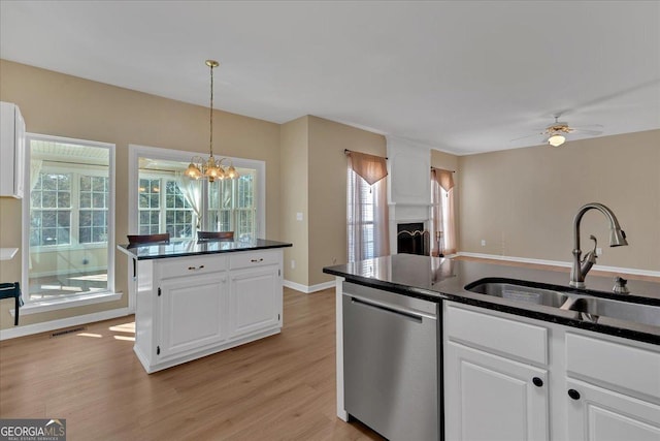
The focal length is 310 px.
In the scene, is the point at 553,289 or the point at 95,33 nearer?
the point at 553,289

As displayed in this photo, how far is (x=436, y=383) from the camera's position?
1.38 m

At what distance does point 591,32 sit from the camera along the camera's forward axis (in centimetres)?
262

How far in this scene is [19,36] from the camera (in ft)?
8.92

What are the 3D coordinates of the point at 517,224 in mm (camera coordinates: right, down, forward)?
(4383, 97, 7273)

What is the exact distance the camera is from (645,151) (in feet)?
18.8

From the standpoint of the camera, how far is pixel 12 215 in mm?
3105

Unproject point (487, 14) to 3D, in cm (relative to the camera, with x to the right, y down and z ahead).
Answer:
(122, -159, 241)

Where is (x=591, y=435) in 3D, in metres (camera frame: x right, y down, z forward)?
(0.86, 0.71, 1.03)

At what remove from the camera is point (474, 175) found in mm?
8047

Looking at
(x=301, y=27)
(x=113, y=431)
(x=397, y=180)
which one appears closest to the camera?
(x=113, y=431)

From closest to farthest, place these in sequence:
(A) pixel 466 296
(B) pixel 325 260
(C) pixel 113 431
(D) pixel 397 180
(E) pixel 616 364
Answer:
(E) pixel 616 364
(A) pixel 466 296
(C) pixel 113 431
(B) pixel 325 260
(D) pixel 397 180

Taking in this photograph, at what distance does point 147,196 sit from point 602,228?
26.5 ft

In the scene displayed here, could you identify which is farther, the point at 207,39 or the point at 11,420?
the point at 207,39

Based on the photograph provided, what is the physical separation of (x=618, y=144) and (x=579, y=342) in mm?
7104

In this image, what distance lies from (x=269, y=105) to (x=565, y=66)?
3.52m

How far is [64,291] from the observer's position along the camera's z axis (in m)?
3.47

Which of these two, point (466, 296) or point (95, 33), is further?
point (95, 33)

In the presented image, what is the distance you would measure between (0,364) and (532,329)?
3.78 metres

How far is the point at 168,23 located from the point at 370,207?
4078 mm

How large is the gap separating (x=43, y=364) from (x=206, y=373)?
1.39m

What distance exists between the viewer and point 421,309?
1.43m

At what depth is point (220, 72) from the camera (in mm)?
3387
